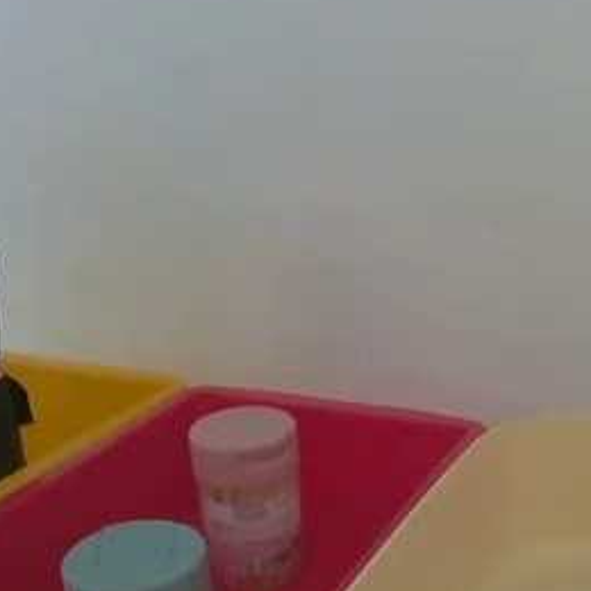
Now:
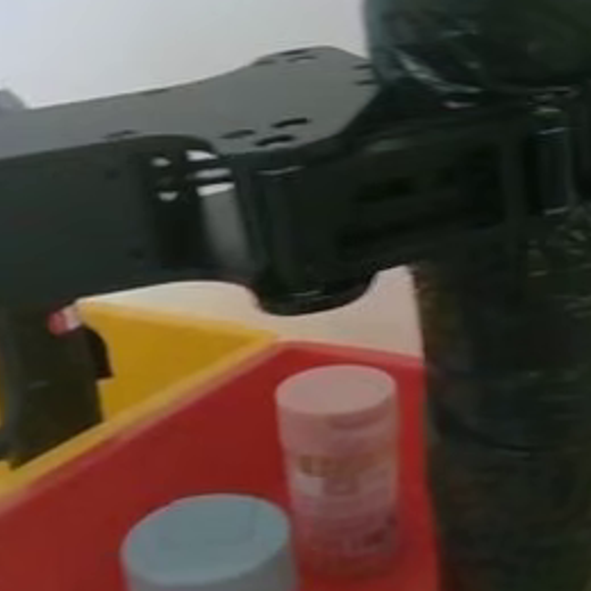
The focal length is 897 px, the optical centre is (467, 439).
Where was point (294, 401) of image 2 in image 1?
[205, 438]
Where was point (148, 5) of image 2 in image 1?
[61, 80]
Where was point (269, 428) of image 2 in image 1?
[184, 463]
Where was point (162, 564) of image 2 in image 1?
[99, 580]
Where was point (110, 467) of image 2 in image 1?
[40, 502]
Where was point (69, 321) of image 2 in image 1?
out of view
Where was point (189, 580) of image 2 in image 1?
out of view
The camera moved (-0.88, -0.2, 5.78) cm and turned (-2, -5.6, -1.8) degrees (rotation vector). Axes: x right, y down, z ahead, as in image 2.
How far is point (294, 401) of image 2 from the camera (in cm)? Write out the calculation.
In image 1: (205, 438)
Lens distortion: small
Without the rotation = (205, 438) rotated by (2, 5.6, 1.8) degrees = (298, 400)
Parallax in x = 298 − 294 = 4 px, too small to triangulate
Estimated depth ≈ 35.7 cm
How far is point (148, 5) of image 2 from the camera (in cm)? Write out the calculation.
In image 1: (61, 80)
Lens distortion: small
Without the rotation = (61, 80) rotated by (2, 5.6, 1.8) degrees = (169, 47)
Parallax in y = 47 − 5 = 42 px
Pixels from centre = 47 − 439 = -392 px
Depth = (focal length × move down − pixels from centre × move ahead) ÷ parallax = (897 × (-0.2) − (-392) × 5.78) ÷ 42 = (-179.4 − (-2265.76)) ÷ 42 = 2086.36 ÷ 42 = 49.7 cm
